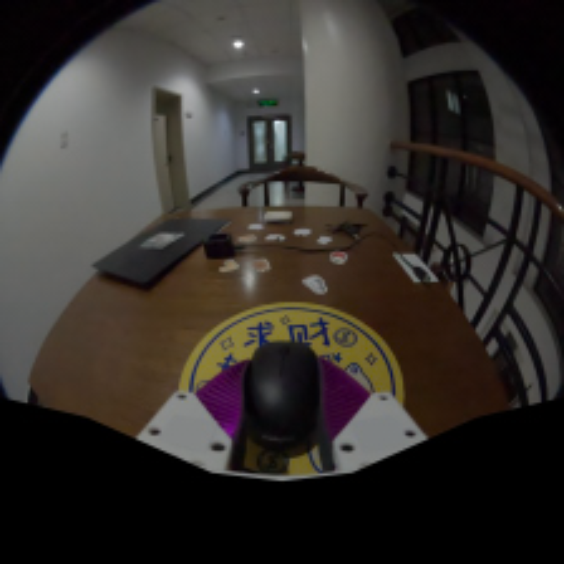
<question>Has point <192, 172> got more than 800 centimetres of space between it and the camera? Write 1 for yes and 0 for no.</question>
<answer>0</answer>
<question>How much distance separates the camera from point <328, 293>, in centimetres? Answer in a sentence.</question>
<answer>Point <328, 293> has a depth from the camera of 30.1 centimetres.</answer>
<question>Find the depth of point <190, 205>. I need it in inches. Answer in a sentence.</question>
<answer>Point <190, 205> is at a depth of 140.2 inches.</answer>
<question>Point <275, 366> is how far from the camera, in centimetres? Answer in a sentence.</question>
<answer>Point <275, 366> sits 12.9 centimetres from the camera.</answer>
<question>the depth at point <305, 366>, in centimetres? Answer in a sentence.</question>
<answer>From the viewpoint of this photo, point <305, 366> is 13.2 centimetres away.</answer>
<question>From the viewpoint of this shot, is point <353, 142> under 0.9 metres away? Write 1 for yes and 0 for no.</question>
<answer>0</answer>
